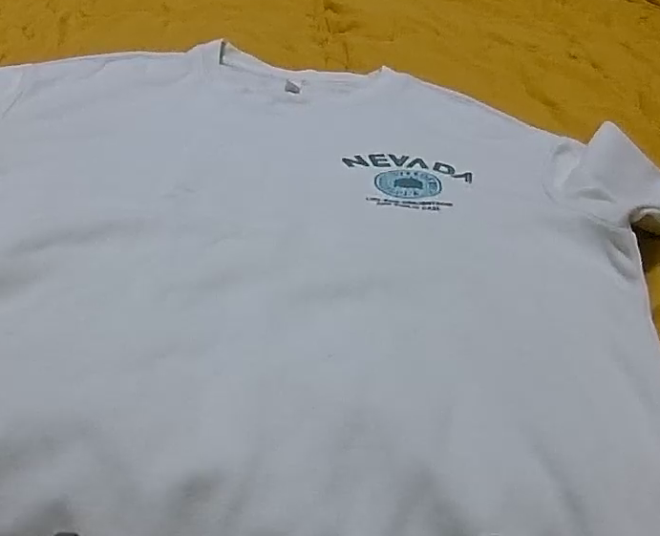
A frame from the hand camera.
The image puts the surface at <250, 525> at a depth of 0.243 meters.
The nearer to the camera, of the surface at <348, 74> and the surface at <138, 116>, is the surface at <138, 116>.
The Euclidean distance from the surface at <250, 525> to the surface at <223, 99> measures 0.428 meters.
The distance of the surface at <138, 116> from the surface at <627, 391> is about 0.409 meters.
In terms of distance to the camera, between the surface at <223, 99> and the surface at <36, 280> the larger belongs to the surface at <223, 99>.
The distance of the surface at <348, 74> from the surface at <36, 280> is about 0.428 meters.
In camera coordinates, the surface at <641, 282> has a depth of 0.420 meters.
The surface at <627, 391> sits 0.329 meters from the camera.
